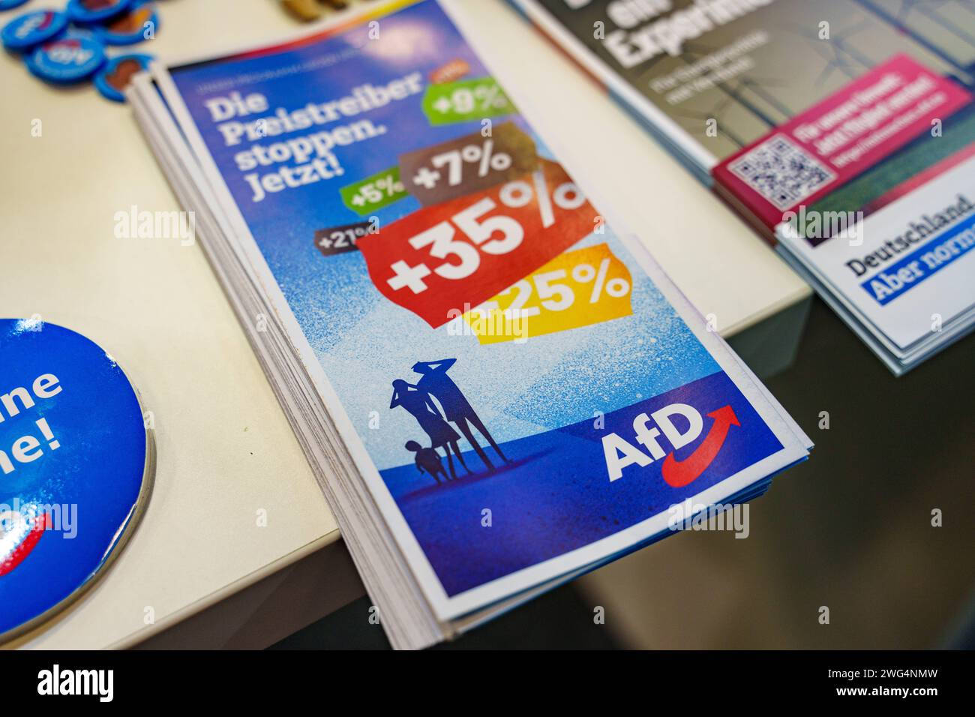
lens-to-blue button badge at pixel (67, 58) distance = 36 cm
